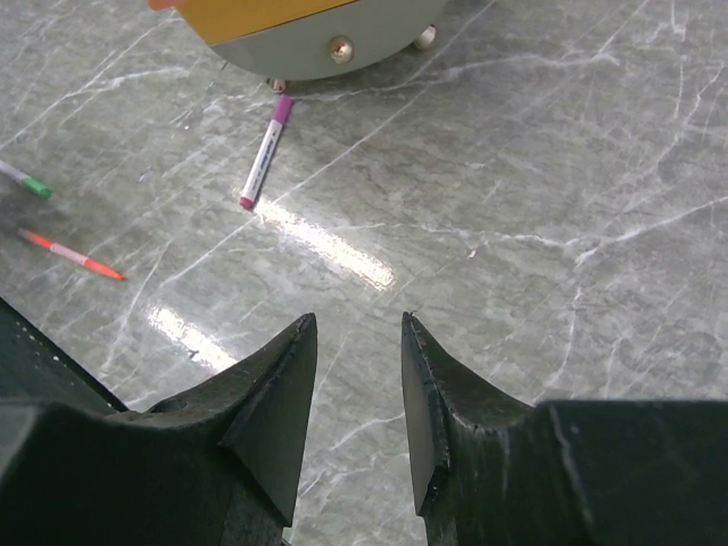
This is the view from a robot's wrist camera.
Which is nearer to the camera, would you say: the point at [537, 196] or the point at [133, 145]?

the point at [537, 196]

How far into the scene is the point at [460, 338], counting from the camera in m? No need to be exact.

0.37 metres

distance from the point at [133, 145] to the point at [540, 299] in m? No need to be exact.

0.45 metres

